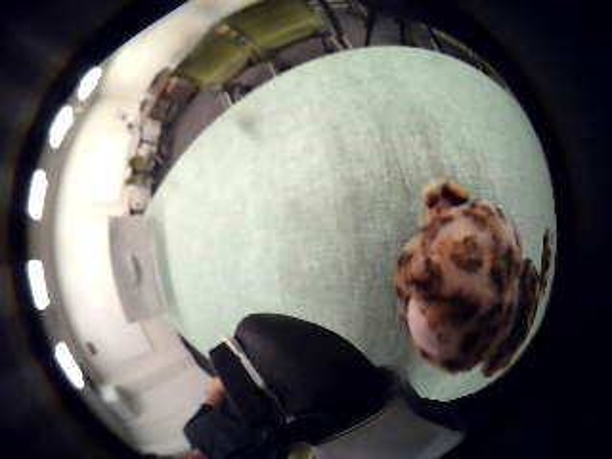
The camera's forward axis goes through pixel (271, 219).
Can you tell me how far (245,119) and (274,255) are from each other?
17.9 cm

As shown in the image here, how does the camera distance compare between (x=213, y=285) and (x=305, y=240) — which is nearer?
(x=305, y=240)

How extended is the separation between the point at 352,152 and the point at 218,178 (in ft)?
0.55

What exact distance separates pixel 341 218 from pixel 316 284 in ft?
0.20

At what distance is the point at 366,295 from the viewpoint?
101 mm

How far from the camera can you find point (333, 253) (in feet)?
0.39

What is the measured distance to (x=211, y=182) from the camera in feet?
0.68

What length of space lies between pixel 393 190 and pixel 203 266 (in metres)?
0.26

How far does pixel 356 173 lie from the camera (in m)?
0.11

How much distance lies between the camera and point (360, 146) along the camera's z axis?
0.344 feet

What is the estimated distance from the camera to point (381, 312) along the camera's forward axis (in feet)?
0.30

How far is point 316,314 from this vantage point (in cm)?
12.4

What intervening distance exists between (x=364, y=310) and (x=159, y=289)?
0.53 metres

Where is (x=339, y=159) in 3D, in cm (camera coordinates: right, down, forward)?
(5.8, -5.2, 11.5)

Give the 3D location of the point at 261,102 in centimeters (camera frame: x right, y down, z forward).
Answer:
(-1.4, -15.5, 16.2)

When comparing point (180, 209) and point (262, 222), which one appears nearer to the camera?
point (262, 222)

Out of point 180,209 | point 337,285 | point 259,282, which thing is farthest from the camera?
point 180,209

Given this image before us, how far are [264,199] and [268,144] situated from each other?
0.06m

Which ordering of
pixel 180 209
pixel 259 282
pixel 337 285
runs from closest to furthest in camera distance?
pixel 337 285
pixel 259 282
pixel 180 209

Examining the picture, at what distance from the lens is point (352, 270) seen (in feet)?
0.36

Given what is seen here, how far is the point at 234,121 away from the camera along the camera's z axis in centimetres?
18.7

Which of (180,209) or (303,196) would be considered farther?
(180,209)

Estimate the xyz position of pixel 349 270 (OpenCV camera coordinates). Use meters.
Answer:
(0.064, 0.042, 0.111)
